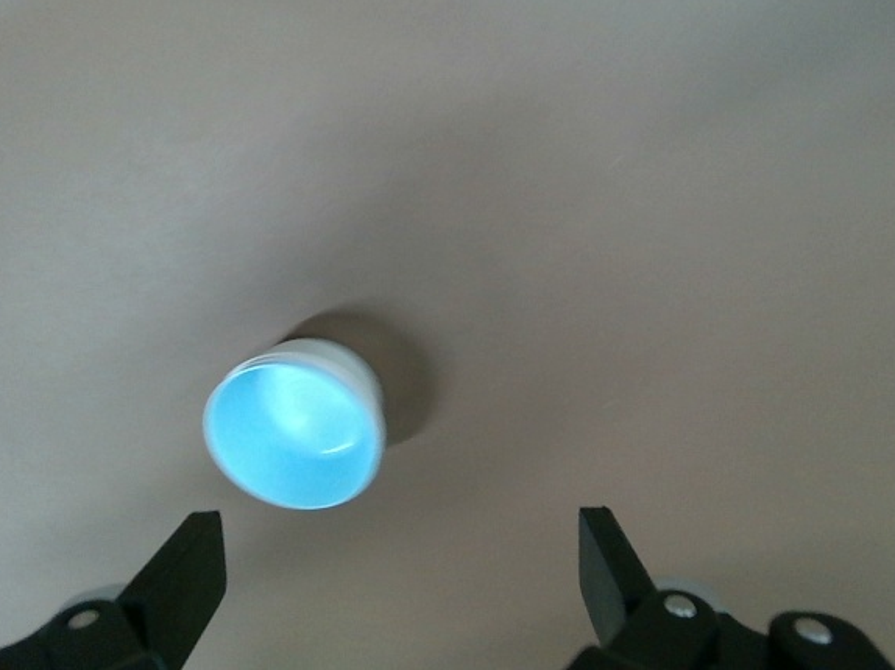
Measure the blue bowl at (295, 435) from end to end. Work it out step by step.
Actual size: about 11.2 cm
Edge pixels: (205, 434), (383, 416)
Apparent size = sqrt((383 - 205)^2 + (434 - 416)^2) = 179 px
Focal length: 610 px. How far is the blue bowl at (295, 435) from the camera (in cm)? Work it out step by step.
Distance = focal length * actual size / apparent size = 610 * 11.2 / 179 = 38.2 cm
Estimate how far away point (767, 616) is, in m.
0.485
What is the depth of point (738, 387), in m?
0.408
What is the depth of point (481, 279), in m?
0.401
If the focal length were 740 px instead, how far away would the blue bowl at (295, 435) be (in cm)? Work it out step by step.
Distance = focal length * actual size / apparent size = 740 * 11.2 / 179 = 46.3 cm
